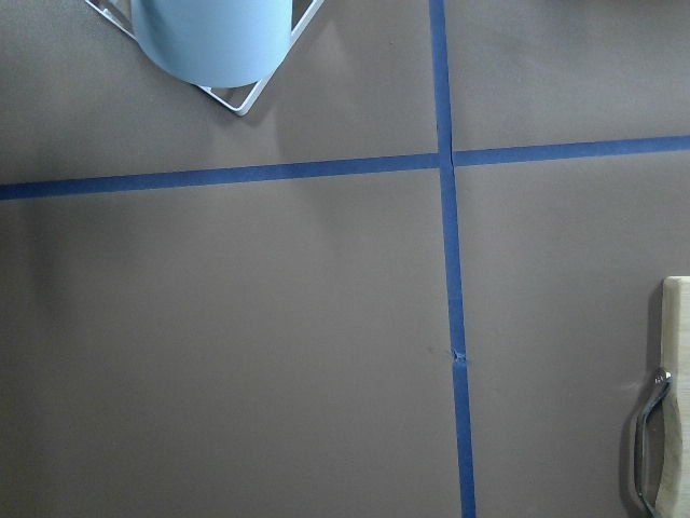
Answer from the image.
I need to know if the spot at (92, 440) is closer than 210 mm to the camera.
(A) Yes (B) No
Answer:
B
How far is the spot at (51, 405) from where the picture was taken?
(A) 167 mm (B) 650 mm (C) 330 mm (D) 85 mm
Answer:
C
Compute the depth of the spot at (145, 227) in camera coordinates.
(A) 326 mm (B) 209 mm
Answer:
A
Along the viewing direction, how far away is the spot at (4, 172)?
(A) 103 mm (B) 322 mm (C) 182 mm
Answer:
B
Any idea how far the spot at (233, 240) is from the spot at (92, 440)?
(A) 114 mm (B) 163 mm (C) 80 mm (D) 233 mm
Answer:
B
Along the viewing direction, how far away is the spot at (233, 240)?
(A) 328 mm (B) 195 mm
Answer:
A
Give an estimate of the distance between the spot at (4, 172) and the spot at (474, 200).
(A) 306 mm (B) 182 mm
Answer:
A
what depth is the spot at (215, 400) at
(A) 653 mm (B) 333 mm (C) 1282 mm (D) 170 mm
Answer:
B
